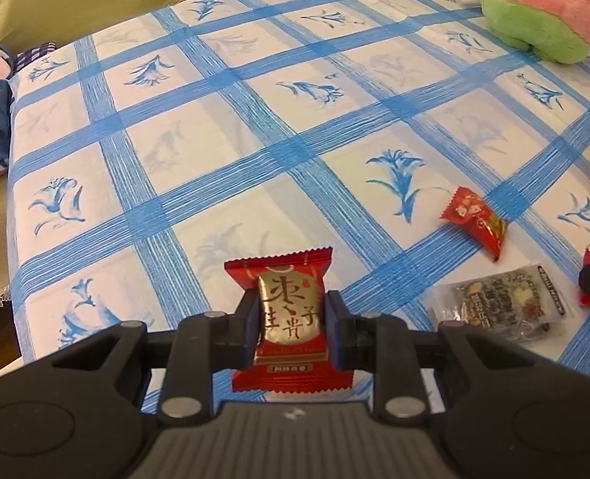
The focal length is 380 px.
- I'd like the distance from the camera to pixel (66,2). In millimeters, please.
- 838 mm.
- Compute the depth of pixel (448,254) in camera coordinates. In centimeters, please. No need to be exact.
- 23 cm.
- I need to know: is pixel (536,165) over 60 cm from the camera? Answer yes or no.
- No.
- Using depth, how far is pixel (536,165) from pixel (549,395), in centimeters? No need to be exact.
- 28 cm.
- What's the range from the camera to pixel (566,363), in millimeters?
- 180 mm.
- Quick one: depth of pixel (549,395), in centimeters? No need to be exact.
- 6 cm.
